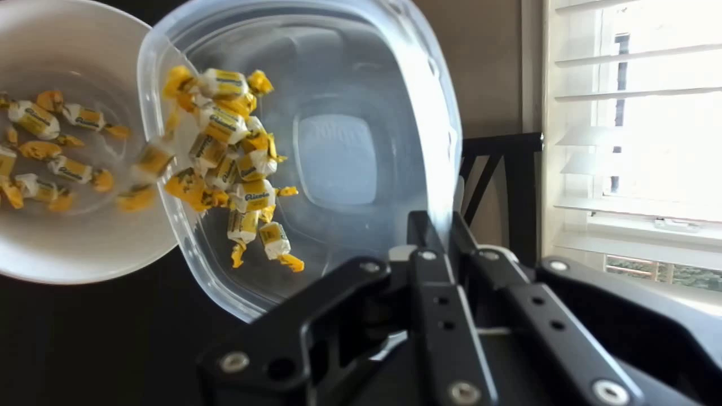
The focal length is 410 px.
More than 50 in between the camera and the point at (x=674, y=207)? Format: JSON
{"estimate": false}
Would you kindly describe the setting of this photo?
It is an indoor room beside a window with white slatted coverings.
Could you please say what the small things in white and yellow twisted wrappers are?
Wrapped candies
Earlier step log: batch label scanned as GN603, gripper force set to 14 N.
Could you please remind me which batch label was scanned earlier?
The batch label scanned earlier was GN603.
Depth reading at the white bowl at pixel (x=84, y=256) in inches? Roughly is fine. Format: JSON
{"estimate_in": 11}
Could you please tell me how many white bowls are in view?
There is one white bowl in view.
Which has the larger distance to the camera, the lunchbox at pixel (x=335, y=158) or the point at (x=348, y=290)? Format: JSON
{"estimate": "lunchbox at pixel (x=335, y=158)"}
